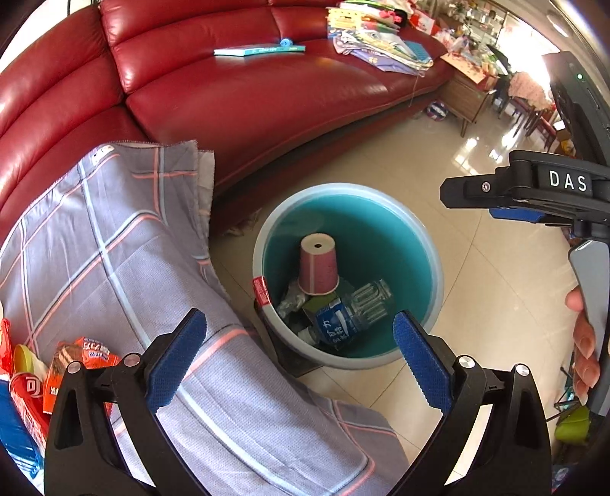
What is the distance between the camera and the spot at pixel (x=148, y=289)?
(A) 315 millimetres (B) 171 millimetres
B

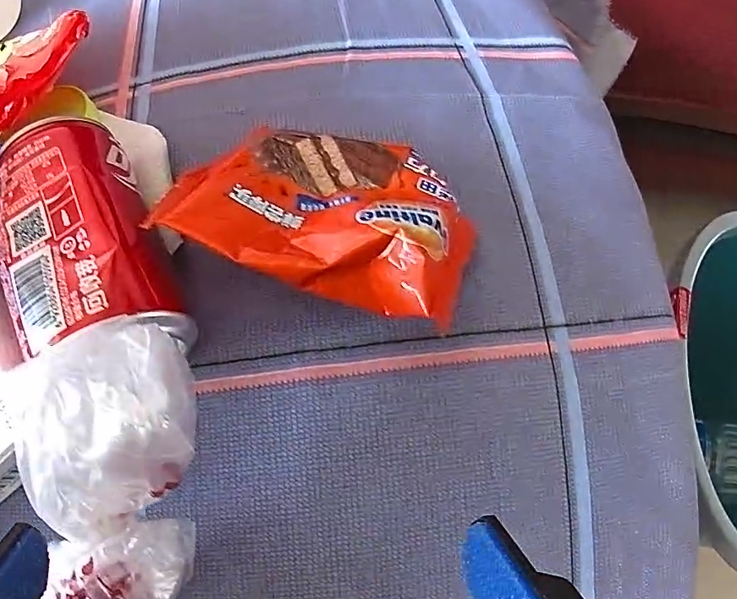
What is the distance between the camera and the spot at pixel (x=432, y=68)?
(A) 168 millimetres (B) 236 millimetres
B

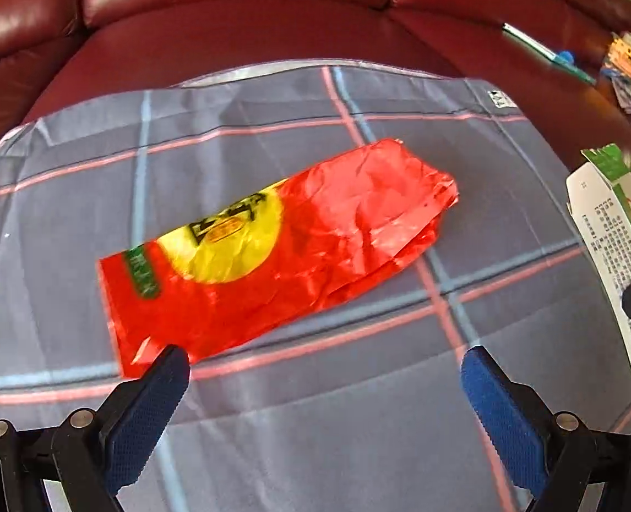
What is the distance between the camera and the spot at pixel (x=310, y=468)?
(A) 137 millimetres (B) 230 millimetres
A

